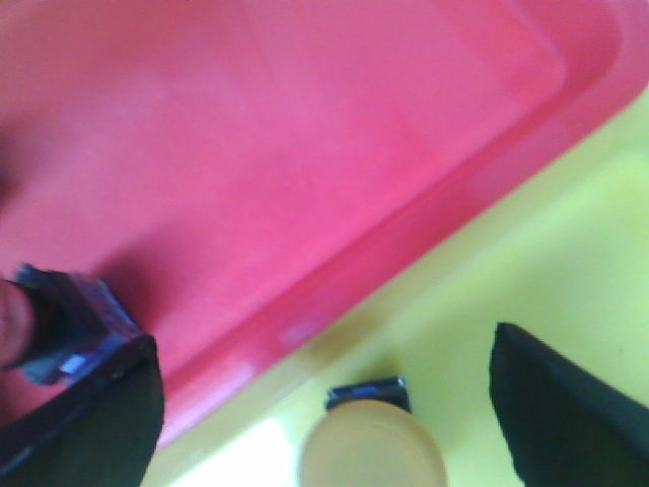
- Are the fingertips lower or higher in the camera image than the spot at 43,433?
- The fingertips are higher in the camera image.
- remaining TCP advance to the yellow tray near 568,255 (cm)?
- 8.6cm along the approach axis.
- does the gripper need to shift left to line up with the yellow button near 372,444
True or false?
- False.
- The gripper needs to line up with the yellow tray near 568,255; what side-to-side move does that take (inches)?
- Looks like 3.7in to the right.
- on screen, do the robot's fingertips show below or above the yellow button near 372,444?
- The robot's fingertips appear above the yellow button near 372,444 in the camera image.
